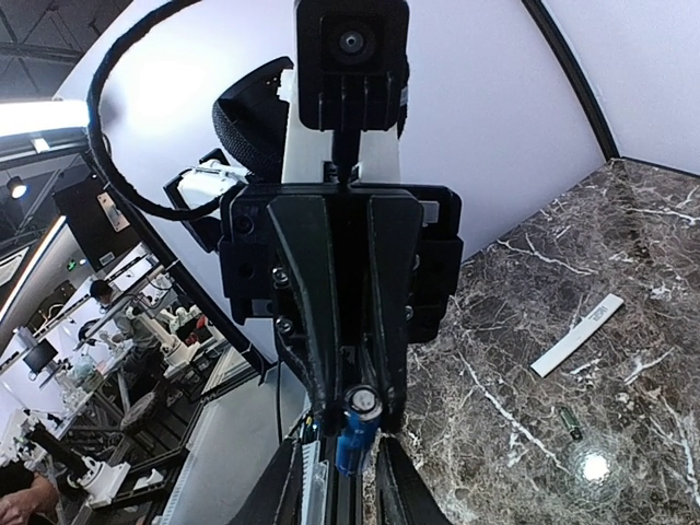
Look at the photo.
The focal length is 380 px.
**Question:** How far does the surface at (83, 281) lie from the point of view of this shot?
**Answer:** 420.2 centimetres

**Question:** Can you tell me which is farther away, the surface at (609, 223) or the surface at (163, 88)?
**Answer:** The surface at (163, 88)

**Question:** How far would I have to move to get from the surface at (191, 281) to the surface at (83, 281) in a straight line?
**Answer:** 453.3 centimetres

